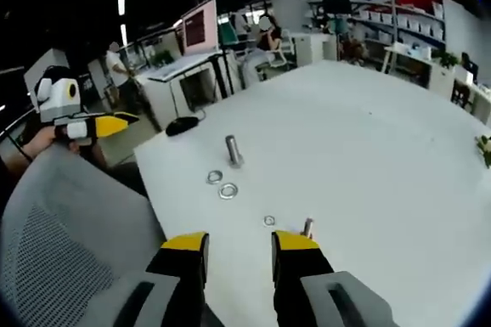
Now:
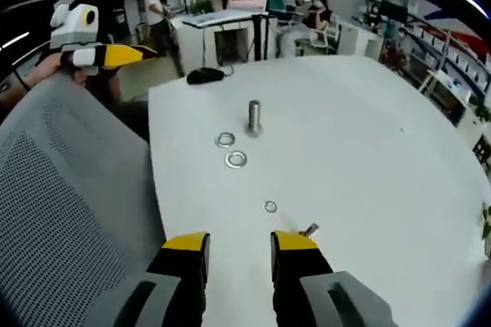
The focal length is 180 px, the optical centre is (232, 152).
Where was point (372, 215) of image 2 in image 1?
[366, 196]
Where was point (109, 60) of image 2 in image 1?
[99, 131]
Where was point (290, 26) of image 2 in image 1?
[246, 55]
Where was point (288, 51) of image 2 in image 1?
[252, 79]
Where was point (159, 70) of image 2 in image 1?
[137, 129]
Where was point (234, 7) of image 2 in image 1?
[190, 52]
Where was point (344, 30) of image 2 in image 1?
[297, 41]
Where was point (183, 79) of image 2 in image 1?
[163, 133]
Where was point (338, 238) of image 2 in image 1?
[340, 227]
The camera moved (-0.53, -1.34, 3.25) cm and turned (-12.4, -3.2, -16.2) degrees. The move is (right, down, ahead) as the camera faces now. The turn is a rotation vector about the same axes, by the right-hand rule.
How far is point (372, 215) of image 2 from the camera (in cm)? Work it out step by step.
In image 1: (366, 196)
Lens distortion: too large to triangulate
Depth: about 20.7 cm
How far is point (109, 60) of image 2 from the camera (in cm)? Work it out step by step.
In image 1: (99, 131)
Lens distortion: too large to triangulate
Depth: about 15.8 cm
